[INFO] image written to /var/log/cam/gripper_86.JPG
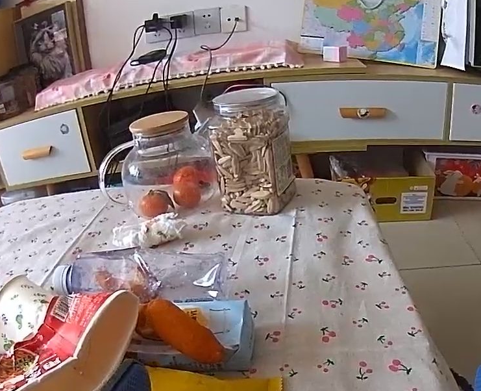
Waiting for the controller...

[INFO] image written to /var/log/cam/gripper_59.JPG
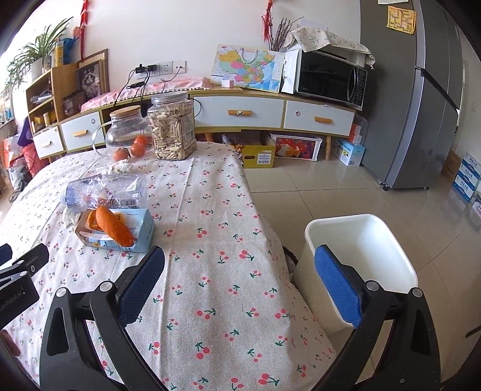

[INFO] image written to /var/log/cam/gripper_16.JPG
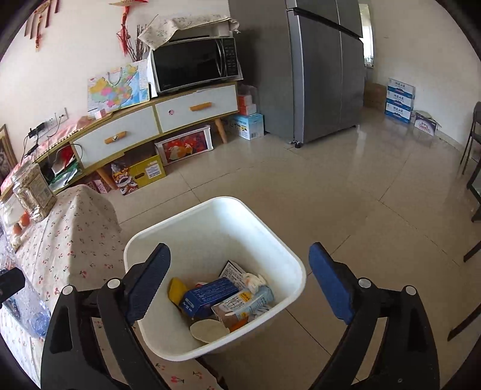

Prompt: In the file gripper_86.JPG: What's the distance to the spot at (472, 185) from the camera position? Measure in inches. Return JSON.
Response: {"answer_in": 42.4}

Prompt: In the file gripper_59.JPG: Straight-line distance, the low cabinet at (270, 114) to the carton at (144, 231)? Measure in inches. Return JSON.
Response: {"answer_in": 35.5}

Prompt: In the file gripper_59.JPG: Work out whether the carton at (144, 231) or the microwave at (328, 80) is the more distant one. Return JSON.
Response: {"answer": "microwave"}

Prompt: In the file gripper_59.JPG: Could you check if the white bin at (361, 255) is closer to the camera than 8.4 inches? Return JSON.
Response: {"answer": false}

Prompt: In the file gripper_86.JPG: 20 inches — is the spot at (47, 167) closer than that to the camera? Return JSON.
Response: {"answer": false}

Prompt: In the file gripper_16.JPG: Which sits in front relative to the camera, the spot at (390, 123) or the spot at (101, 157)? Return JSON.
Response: {"answer": "spot at (101, 157)"}

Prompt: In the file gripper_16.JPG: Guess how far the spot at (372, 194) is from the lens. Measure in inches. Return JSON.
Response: {"answer_in": 26.0}

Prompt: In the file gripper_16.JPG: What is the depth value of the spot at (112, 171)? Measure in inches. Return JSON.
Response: {"answer_in": 31.9}

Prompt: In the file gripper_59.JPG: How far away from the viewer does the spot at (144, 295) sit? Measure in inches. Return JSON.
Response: {"answer_in": 2.9}

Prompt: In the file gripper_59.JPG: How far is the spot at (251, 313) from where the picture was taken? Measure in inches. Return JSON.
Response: {"answer_in": 6.5}

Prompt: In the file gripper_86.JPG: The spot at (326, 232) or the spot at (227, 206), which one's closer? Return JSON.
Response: {"answer": "spot at (326, 232)"}

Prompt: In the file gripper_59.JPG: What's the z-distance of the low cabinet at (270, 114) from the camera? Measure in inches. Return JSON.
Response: {"answer_in": 36.1}

